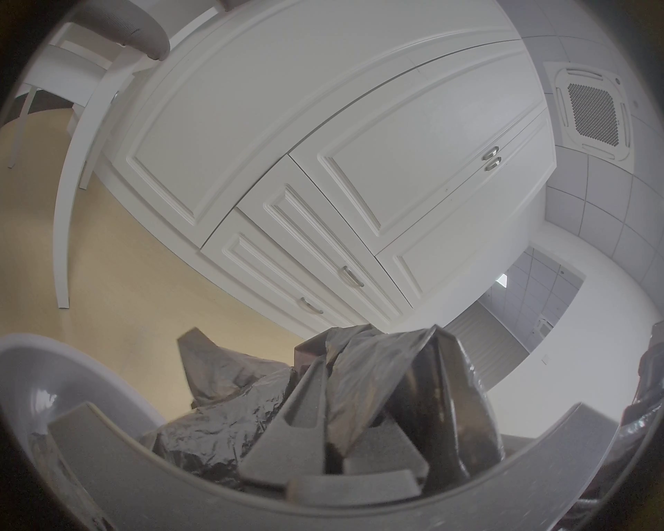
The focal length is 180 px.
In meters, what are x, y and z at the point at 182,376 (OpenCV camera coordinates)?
(-0.311, 0.229, 0.266)

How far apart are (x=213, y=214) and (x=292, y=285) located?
317mm

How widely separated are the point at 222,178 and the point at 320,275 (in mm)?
388

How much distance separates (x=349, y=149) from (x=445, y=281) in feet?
2.241

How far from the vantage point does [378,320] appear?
2.435 ft

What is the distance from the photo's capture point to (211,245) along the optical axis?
0.451m

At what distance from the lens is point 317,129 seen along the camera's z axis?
36.2 centimetres

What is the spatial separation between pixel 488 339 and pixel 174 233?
271.26 inches

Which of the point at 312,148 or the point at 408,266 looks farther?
the point at 408,266

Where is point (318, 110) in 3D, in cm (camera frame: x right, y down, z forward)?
(-3.2, -36.8, 33.7)

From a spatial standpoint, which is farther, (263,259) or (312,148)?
(263,259)

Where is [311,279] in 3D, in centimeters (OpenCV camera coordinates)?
(-6.7, 4.2, 57.3)

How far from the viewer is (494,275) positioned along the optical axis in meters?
1.681

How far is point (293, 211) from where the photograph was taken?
17.53 inches

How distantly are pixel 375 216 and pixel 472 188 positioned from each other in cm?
41.2

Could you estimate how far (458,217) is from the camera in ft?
1.876

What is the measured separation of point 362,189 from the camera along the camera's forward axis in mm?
462

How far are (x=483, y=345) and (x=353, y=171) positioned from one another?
6.620 metres

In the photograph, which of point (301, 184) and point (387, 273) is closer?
point (301, 184)

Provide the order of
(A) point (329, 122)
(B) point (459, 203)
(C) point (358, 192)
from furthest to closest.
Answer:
(B) point (459, 203), (C) point (358, 192), (A) point (329, 122)

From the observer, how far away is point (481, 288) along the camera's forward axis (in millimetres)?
1771

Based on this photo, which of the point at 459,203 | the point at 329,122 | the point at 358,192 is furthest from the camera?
the point at 459,203

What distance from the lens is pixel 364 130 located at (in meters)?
0.380
